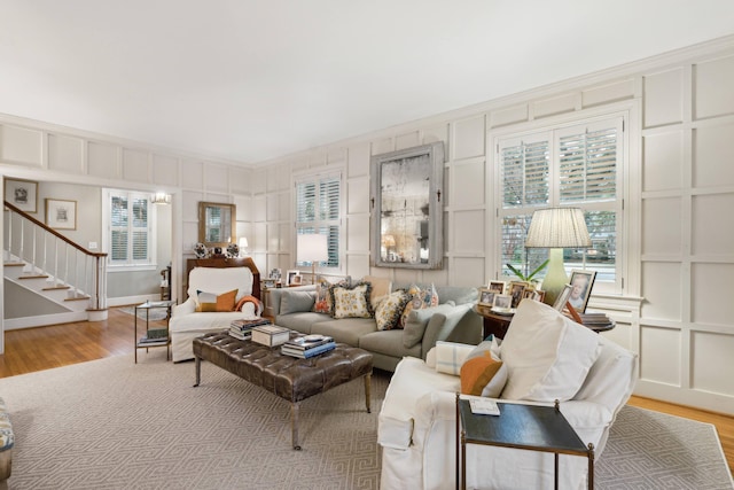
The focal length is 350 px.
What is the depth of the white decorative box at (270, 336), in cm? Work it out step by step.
Edge pixels: (251, 330), (289, 340)
Actual size ≈ 30.8 cm
Size in pixels = √((289 - 251)² + (340 - 330)²) = 39 px
Distance = focal length · actual size / size in pixels = 350 · 30.8 / 39 = 276.4 cm
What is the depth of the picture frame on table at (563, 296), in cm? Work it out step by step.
Edge pixels: (570, 285), (556, 310)
Actual size ≈ 19.2 cm
Size in pixels = √((570 - 556)² + (310 - 285)²) = 29 px
Distance = focal length · actual size / size in pixels = 350 · 19.2 / 29 = 231.7 cm
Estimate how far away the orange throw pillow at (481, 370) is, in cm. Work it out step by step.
Edge pixels: (490, 351), (461, 394)
Actual size ≈ 24.2 cm
Size in pixels = √((490 - 461)² + (394 - 351)²) = 52 px
Distance = focal length · actual size / size in pixels = 350 · 24.2 / 52 = 162.9 cm
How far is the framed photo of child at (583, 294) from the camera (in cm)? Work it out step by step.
Edge pixels: (591, 270), (579, 313)
Actual size ≈ 31.6 cm
Size in pixels = √((591 - 579)² + (313 - 270)²) = 45 px
Distance = focal length · actual size / size in pixels = 350 · 31.6 / 45 = 245.8 cm
